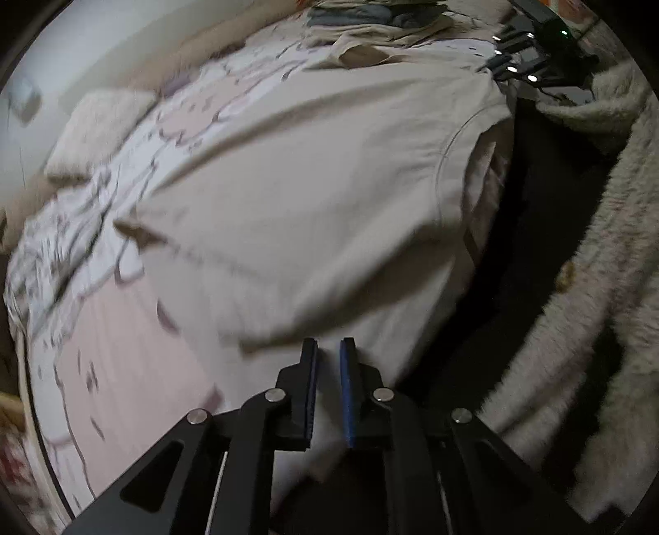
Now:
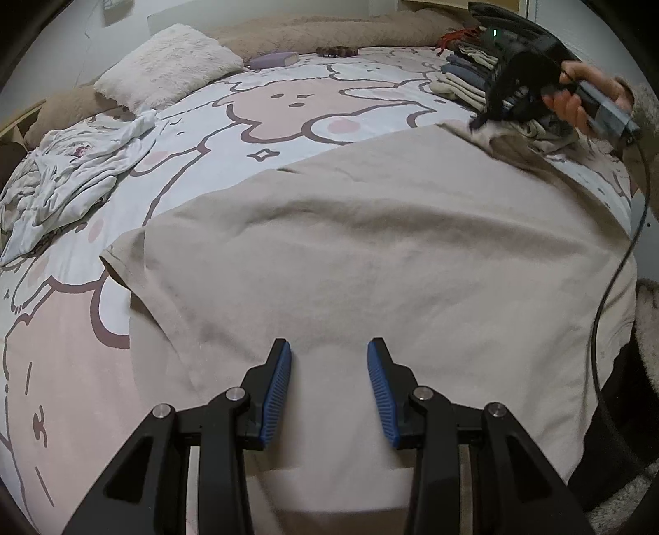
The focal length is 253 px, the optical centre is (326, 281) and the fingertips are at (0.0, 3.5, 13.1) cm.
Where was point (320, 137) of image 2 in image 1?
[224, 118]
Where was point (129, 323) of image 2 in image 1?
[143, 262]
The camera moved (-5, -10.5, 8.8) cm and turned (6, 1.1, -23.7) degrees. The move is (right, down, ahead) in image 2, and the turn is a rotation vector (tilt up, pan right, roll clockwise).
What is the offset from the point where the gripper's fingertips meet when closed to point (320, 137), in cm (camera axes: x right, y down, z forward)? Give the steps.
Same point in image 1: (224, 118)
Lens distortion: too large to triangulate
Depth ≈ 25.3 cm
Right of the camera ≈ -0.7 cm
Down from the camera ≈ -16.3 cm
Offset = (right, down, depth) - fingertips = (-0.7, -16.3, 25.3) - (0.0, 3.5, 13.1) = (-0.7, -19.8, 12.2) cm
Between the fingers? no
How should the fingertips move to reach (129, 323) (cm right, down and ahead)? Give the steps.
Same point in image 1: (143, 262)
Lens distortion: too large to triangulate
Depth ≈ 12.9 cm
Right of the camera ≈ -13.2 cm
Down from the camera ≈ 2.8 cm
Offset = (right, down, depth) - fingertips = (-13.2, 2.8, 12.9) - (0.0, 3.5, 13.1) = (-13.2, -0.7, -0.2) cm
Between the fingers? no
